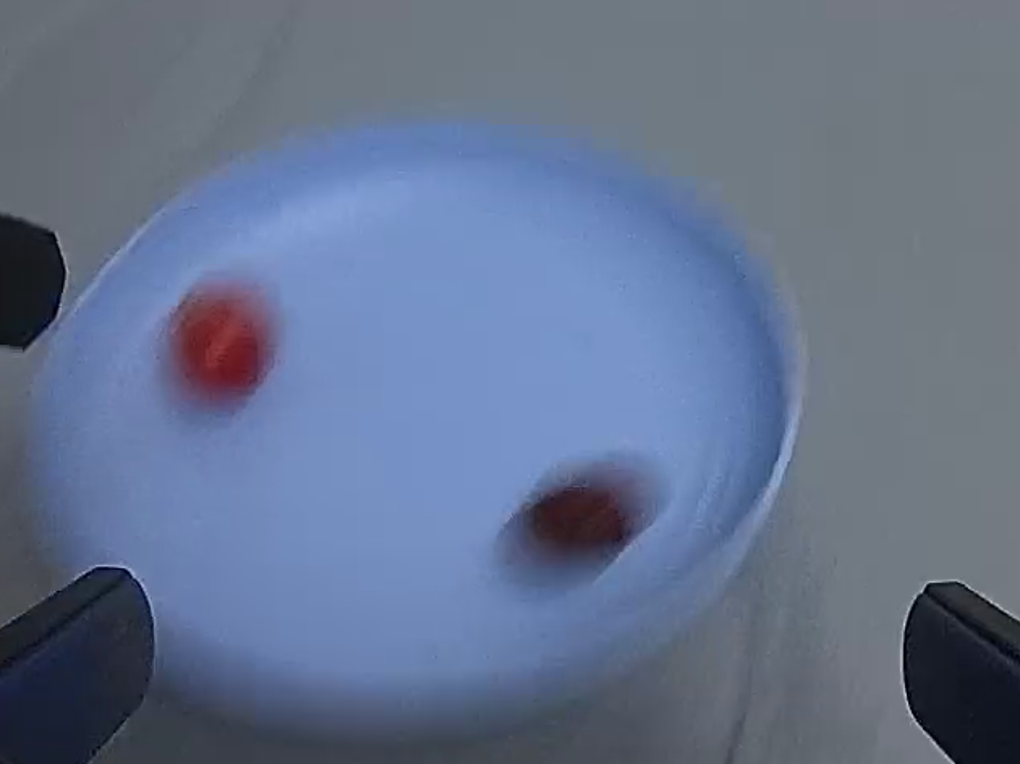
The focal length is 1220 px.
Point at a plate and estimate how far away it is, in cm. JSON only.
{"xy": [478, 191], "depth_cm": 37.3}
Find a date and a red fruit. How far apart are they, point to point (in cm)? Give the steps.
Date: pixel (583, 515), depth ≈ 29.4 cm
Red fruit: pixel (222, 337), depth ≈ 32.7 cm
Offset across the image ≈ 10.6 cm
Depth offset = 32.7 − 29.4 = 3.3 cm
Distance = √(offset across the image² + depth offset²) = √(10.6² + 3.3²) = 11.1 cm
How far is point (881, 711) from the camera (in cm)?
26.0
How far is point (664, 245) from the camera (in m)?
0.348
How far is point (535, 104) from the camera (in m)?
0.427
